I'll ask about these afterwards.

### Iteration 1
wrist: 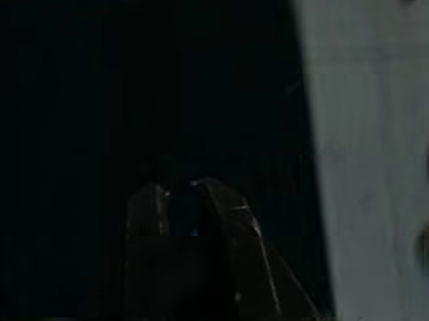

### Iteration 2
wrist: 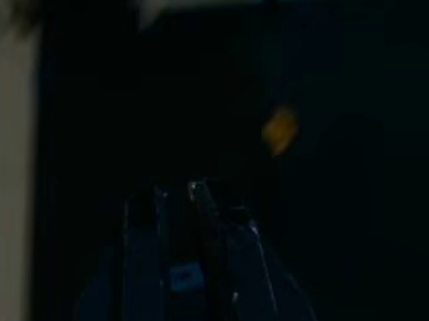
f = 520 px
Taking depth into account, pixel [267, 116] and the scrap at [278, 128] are 1.0 inches apart.
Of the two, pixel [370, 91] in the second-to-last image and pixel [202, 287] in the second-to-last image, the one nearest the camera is pixel [202, 287] in the second-to-last image.
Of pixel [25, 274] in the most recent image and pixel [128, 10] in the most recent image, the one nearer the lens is pixel [25, 274] in the most recent image.
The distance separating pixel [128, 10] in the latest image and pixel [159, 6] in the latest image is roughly 2.0 inches.
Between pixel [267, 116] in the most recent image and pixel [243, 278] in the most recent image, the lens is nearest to pixel [243, 278] in the most recent image.
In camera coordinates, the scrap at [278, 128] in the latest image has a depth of 30.2 inches.
